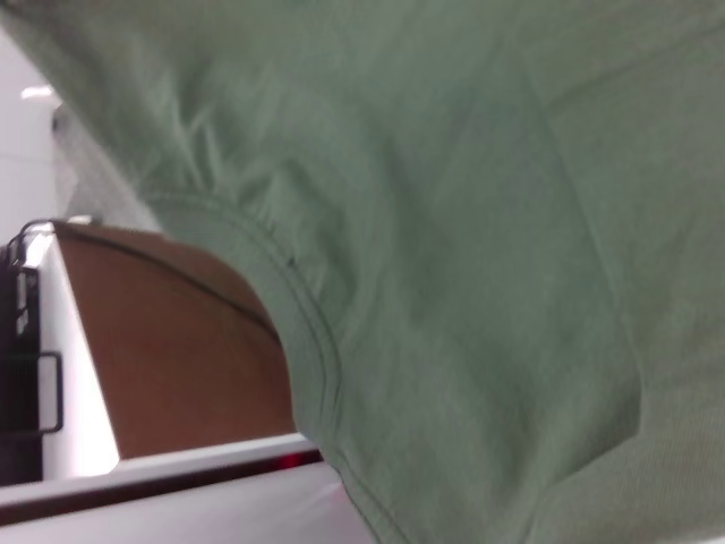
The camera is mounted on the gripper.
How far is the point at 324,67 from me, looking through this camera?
0.312 meters

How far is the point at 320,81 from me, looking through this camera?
0.312 meters

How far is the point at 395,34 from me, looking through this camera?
0.280 meters

